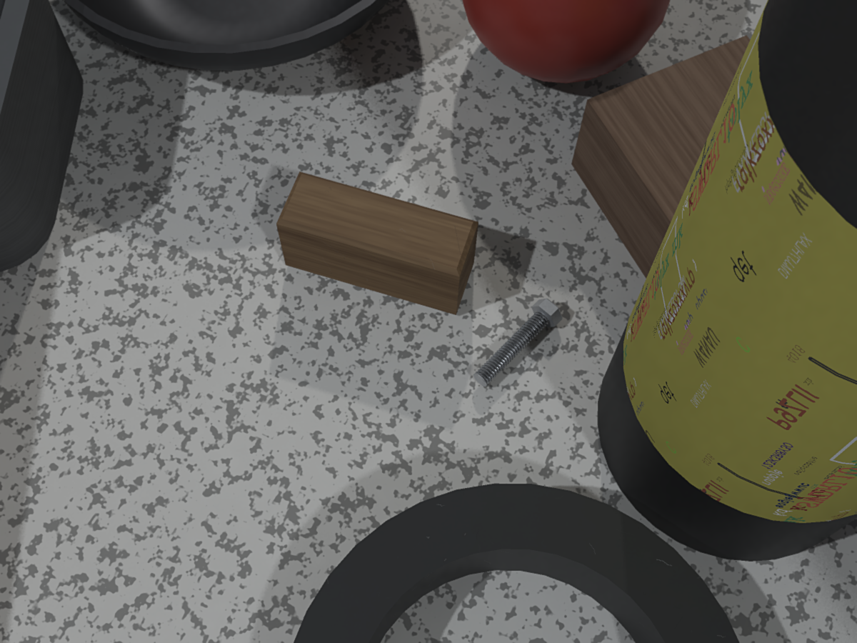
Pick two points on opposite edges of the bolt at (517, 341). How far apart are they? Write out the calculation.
Real size ≈ 3.2 cm
Opposite edges: (477, 382), (555, 304)
Size in pixels = √((555 - 477)² + (382 - 304)²) = 110 px
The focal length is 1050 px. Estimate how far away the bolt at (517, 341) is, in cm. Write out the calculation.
Distance = focal length · real size / size in pixels = 1050 · 3.2 / 110 = 30.5 cm
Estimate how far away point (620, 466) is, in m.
0.275
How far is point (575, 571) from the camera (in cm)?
25.8
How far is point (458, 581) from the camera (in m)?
0.272
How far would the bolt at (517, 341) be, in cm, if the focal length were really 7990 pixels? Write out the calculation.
Distance = focal length · real size / size in pixels = 7990 · 3.2 / 110 = 232.4 cm
